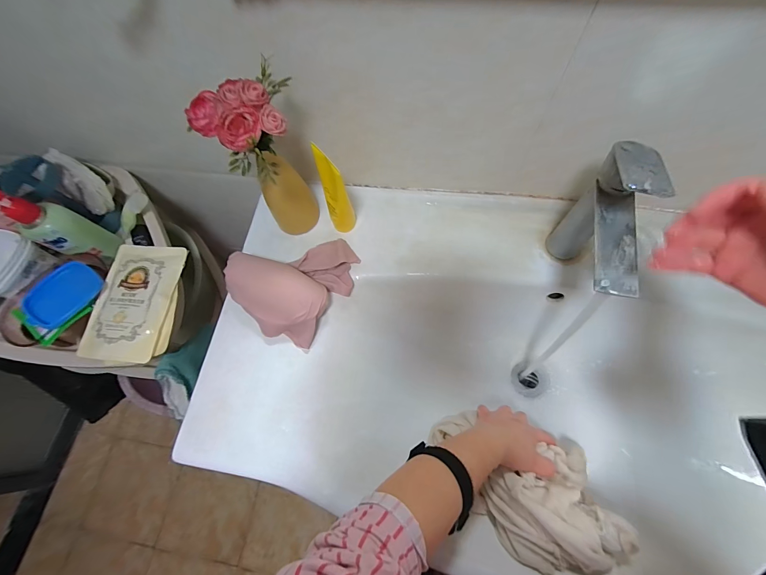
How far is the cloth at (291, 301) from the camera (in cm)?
48.4
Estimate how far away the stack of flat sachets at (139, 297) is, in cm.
48.4
